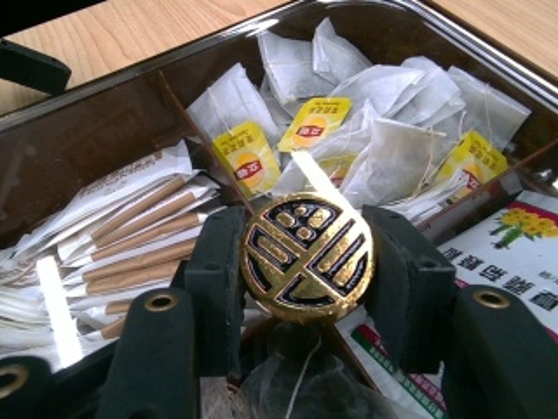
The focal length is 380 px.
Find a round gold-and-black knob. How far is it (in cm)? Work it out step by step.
Location: (306, 254)
Endpoints: (306, 192), (306, 322)
Apparent span = 322 - 192 = 130 px
Physical span ~ 3.1 cm
Distance = focal length * physical span / apparent span = 380 * 3.1 / 130 = 9.1 cm
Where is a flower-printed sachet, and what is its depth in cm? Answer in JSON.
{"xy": [548, 262], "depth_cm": 12.6}
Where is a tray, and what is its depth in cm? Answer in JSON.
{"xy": [77, 114], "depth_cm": 16.7}
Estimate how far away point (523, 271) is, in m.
0.126
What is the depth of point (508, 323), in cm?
6.1
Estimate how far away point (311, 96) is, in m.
0.180
